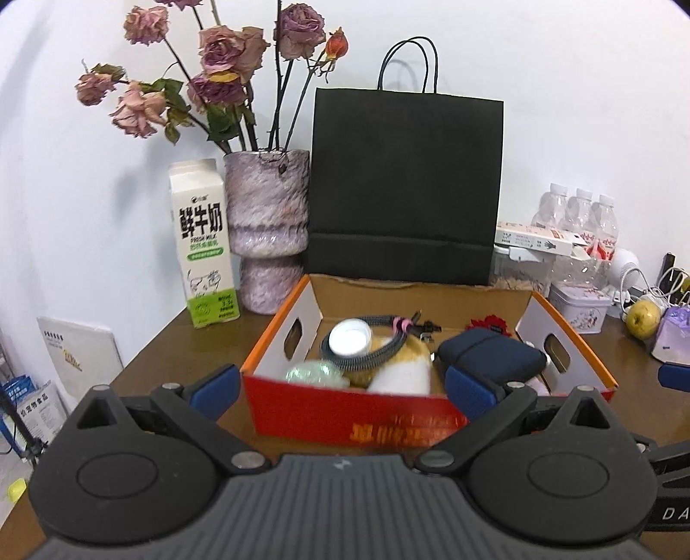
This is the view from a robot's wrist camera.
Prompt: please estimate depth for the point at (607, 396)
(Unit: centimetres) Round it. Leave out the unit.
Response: 20

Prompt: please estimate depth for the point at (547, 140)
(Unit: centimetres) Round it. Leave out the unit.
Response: 44

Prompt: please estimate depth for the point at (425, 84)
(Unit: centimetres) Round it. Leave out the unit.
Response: 43

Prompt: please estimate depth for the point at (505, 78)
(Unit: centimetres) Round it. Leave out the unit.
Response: 41

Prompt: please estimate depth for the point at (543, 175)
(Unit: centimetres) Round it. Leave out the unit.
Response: 46

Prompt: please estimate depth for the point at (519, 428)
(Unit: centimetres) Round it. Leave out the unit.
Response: 8

